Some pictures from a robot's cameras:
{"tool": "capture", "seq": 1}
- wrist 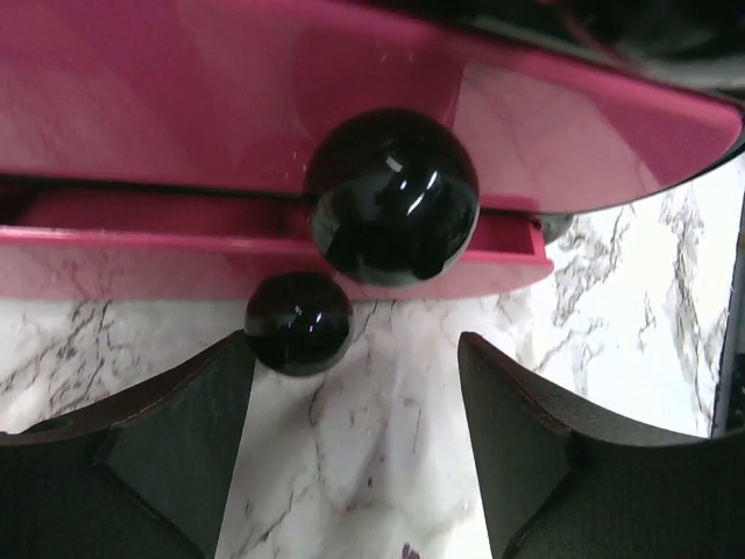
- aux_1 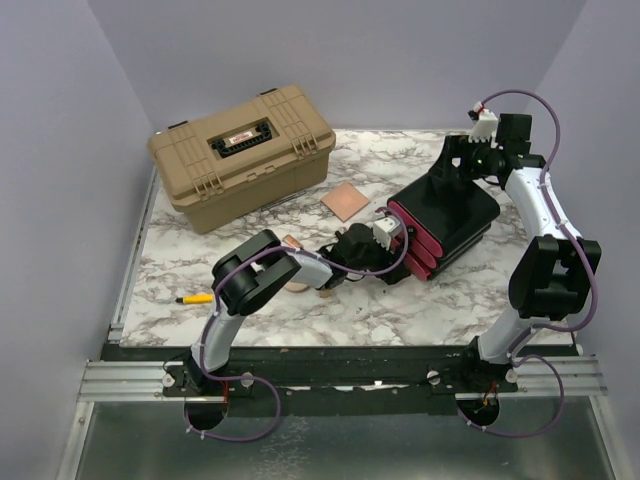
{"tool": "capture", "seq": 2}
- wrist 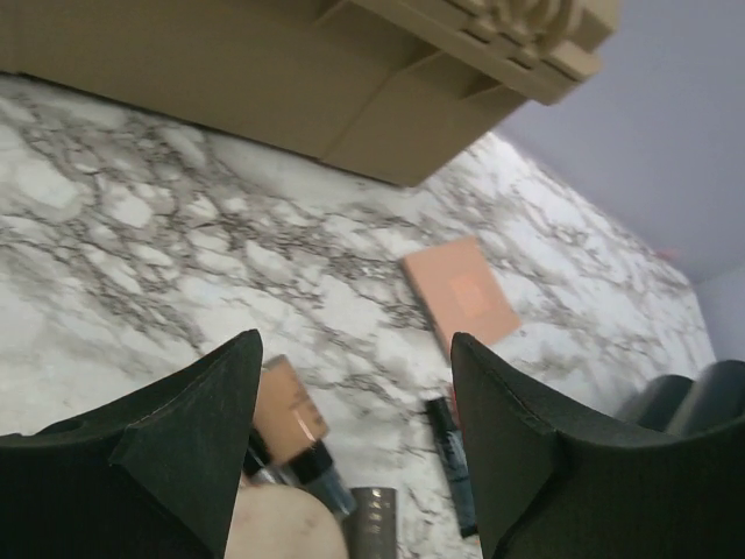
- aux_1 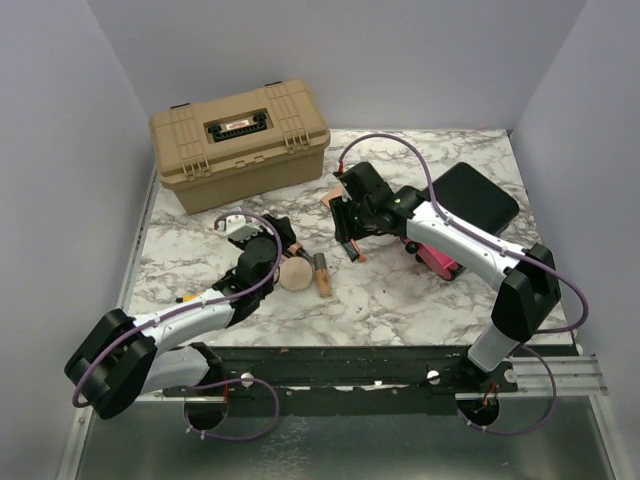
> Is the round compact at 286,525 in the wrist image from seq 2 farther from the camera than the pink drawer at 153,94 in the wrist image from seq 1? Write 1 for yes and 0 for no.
1
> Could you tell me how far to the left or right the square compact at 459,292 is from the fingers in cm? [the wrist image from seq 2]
Right: 8.0 cm
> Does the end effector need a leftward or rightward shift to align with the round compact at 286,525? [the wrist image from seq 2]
Left
